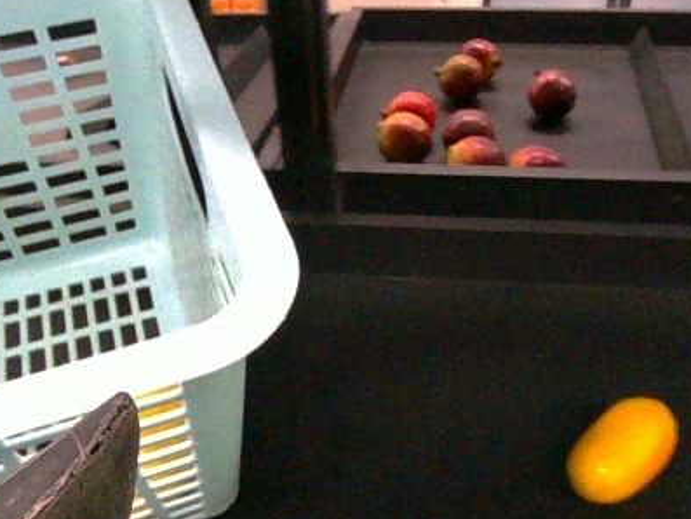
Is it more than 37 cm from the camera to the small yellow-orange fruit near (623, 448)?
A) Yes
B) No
A) Yes

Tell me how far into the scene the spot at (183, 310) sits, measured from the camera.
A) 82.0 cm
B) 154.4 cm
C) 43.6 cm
C) 43.6 cm

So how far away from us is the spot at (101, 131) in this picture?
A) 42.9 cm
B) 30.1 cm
A) 42.9 cm

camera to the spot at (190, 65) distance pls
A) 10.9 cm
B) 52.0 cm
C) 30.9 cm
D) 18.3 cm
C) 30.9 cm

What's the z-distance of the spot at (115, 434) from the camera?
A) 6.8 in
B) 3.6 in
B) 3.6 in

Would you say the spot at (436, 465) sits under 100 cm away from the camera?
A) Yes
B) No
A) Yes

